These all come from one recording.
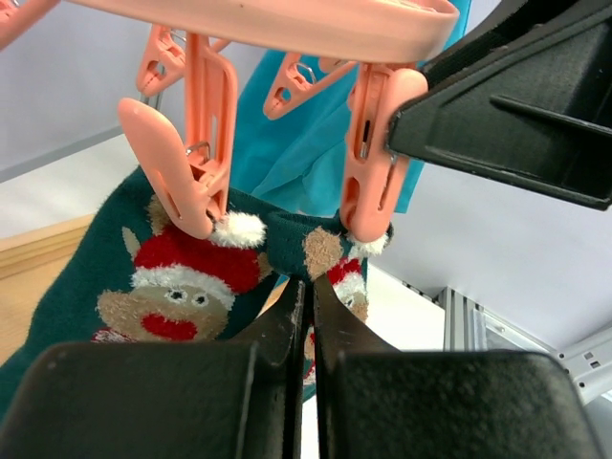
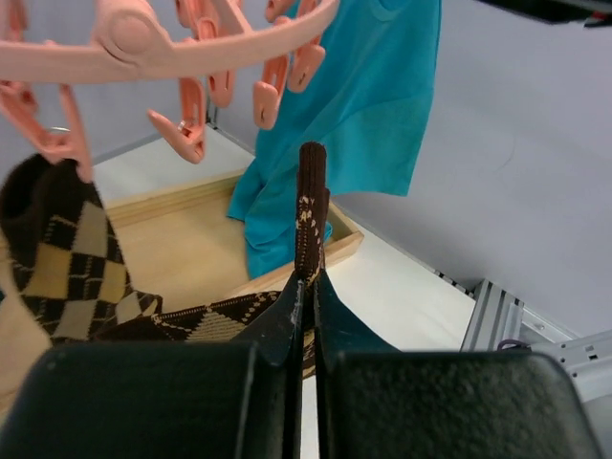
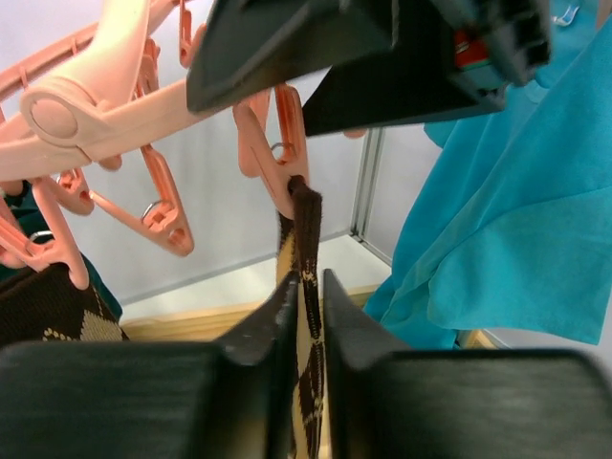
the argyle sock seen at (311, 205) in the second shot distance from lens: 13.5 centimetres
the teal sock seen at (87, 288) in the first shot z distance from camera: 14.3 centimetres
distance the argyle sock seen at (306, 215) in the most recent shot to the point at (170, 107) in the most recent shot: 6.5 centimetres
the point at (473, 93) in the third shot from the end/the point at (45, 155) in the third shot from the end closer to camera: The point at (473, 93) in the third shot from the end
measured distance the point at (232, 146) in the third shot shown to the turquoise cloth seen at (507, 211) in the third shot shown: 44.1 centimetres
